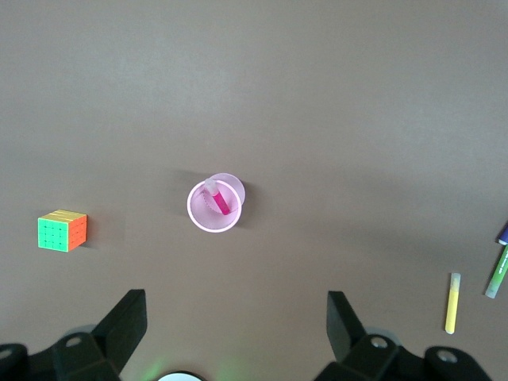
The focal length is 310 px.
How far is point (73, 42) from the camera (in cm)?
55.3
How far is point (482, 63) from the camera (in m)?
0.520
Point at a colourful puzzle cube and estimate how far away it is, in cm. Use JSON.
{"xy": [62, 230], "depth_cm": 57.2}
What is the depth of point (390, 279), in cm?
61.5
